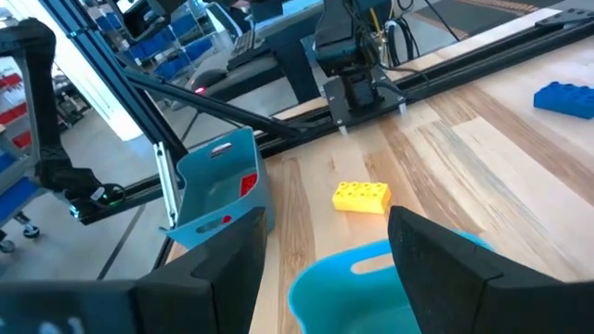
The sideways correction needed to align the end effector with the blue block near (566, 98) is 12.2 inches right.
Seen from the hand camera, aiming at the blue block near (566, 98) calls for a shift up.
